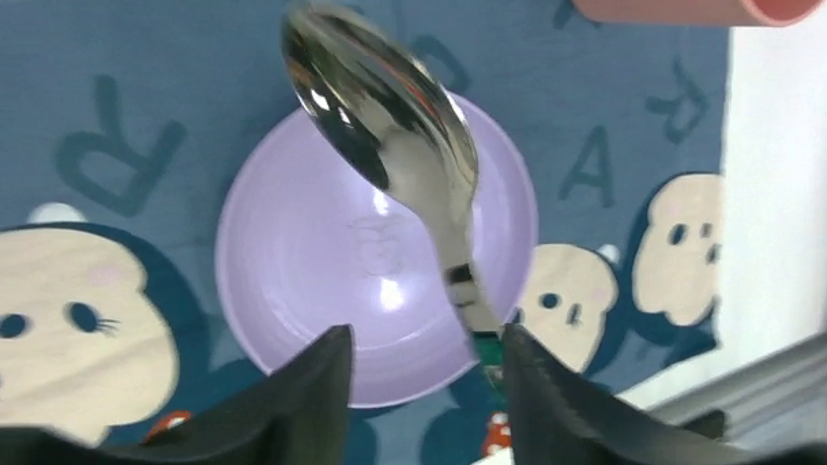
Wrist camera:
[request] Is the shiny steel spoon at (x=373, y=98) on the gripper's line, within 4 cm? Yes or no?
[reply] No.
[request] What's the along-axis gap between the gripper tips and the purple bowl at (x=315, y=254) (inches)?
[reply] 5.1 in.
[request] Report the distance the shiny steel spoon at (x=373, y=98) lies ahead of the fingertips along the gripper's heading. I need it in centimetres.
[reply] 3.9 cm.
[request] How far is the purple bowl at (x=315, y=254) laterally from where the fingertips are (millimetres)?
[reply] Left by 66 mm.
